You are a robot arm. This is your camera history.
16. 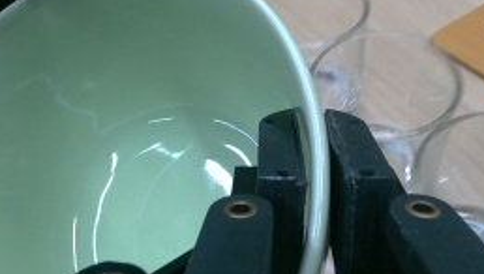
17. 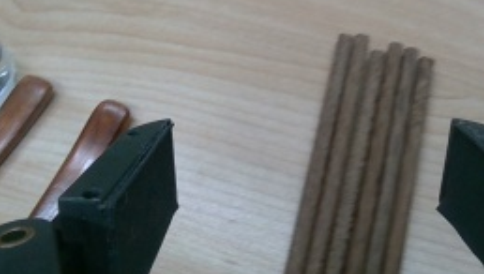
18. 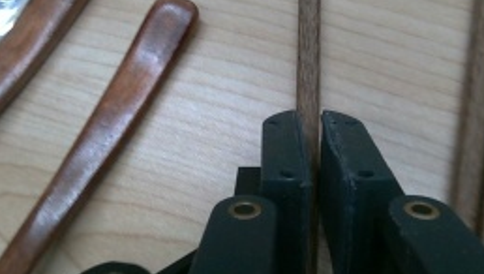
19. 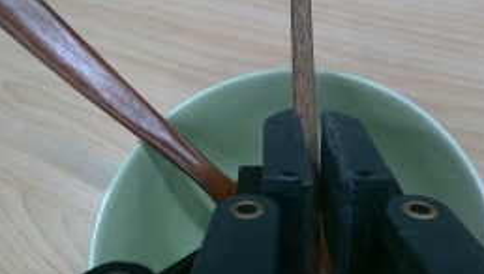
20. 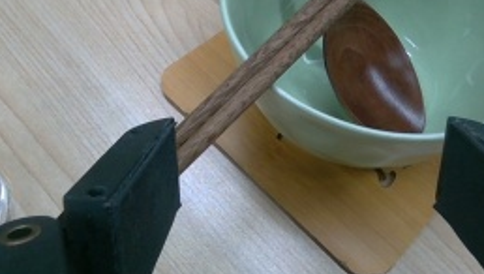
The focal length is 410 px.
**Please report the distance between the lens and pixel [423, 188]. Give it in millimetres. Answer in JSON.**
{"result_mm": 178}

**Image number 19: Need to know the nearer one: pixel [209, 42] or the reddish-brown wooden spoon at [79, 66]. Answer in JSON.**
{"result": "reddish-brown wooden spoon at [79, 66]"}

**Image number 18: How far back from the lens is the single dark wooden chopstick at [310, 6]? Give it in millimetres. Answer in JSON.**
{"result_mm": 131}

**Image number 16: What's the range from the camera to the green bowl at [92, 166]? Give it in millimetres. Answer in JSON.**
{"result_mm": 188}

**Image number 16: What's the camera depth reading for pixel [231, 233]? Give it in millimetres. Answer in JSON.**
{"result_mm": 64}

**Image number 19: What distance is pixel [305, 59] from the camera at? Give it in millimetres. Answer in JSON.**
{"result_mm": 117}

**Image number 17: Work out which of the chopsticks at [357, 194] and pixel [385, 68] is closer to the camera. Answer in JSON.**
{"result": "chopsticks at [357, 194]"}

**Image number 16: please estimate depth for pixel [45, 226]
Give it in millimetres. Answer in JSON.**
{"result_mm": 179}

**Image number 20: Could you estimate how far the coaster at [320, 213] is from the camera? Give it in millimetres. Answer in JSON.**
{"result_mm": 173}

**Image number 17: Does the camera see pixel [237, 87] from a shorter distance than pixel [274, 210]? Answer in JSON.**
{"result": false}

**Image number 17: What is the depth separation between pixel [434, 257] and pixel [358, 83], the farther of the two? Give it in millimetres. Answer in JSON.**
{"result_mm": 30}

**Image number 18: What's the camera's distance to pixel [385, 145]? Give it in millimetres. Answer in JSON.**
{"result_mm": 114}

